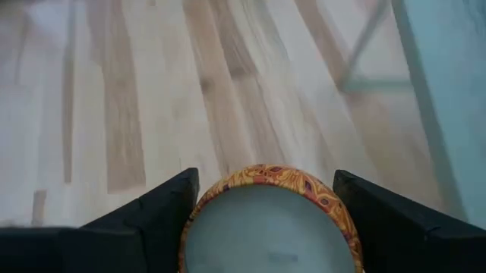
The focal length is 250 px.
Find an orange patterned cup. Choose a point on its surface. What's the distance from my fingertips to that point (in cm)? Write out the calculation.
Where the fingertips would meet: pixel (266, 179), depth: about 10.9 cm
Orange patterned cup: pixel (270, 220), depth: about 7.8 cm
Forward = object depth - fingertip depth = 7.8 - 10.9 = -3.1 cm
Right of the fingertips: about -0.2 cm
Down from the fingertips: about 0.8 cm
Total distance = sqrt(forward^2 + right^2 + down^2) = sqrt((-3.1)^2 + (-0.2)^2 + 0.8^2) = 3.2 cm
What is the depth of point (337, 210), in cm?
7.7
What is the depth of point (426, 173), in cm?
28.1
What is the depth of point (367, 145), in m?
0.30
